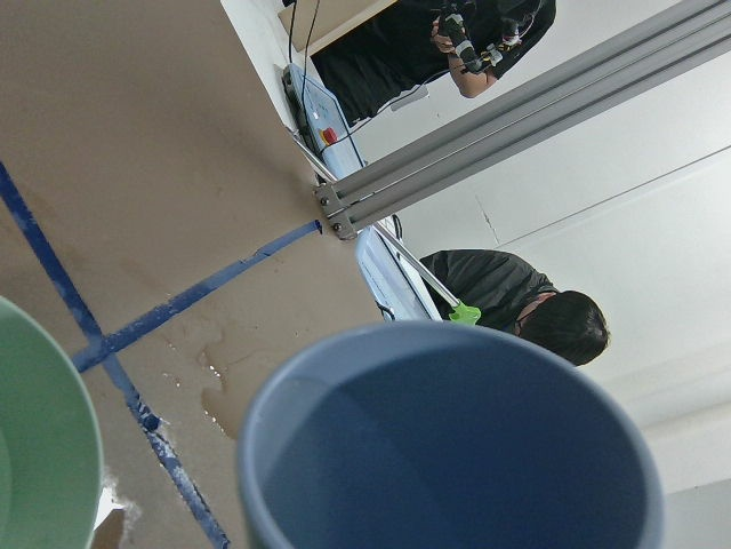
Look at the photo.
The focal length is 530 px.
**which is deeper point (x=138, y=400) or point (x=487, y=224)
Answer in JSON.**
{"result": "point (x=487, y=224)"}

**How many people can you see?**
I can see two people.

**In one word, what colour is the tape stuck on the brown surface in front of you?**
Blue

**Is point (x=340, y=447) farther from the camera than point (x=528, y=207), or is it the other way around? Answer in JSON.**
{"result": "point (x=528, y=207)"}

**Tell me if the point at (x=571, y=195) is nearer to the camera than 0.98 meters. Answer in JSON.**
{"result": false}

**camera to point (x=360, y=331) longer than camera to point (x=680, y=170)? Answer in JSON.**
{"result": false}

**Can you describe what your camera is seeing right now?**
I see a blue cup-like container up close and part of a green one over a brown surface marked with blue tape, with a metal beam and two people in black tops beyond it.

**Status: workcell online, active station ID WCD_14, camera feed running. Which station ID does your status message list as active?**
The active station ID is WCD_14.

